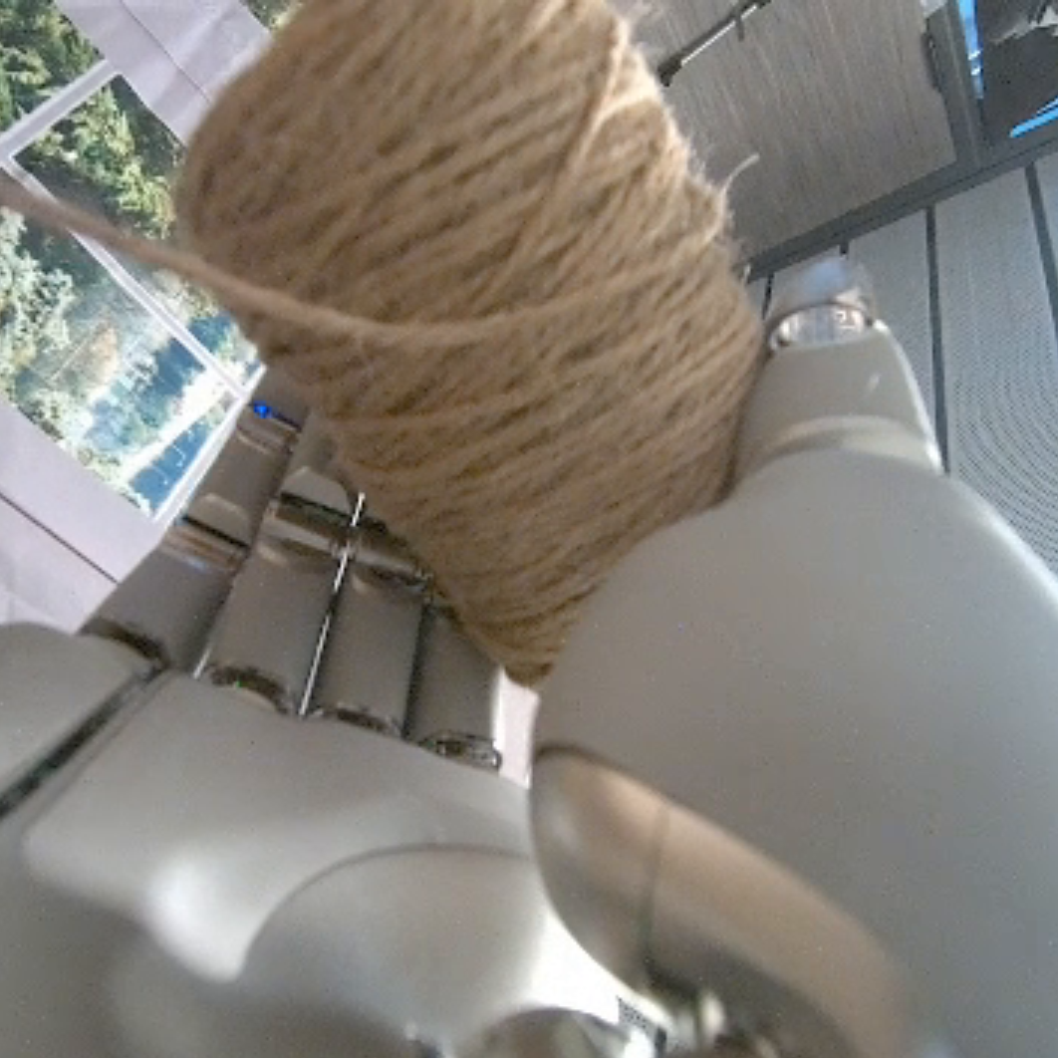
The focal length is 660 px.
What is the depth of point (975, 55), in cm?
157.1
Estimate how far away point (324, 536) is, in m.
0.11
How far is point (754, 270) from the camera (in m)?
2.04
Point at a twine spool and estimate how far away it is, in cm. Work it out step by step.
Location: (437, 180)
Edges: (323, 411), (686, 148)
Apparent size = √((686 - 323)² + (411 - 148)²) = 448 px
Actual size ≈ 5.1 cm
Depth = focal length × actual size / apparent size = 660 × 5.1 / 448 = 7.5 cm
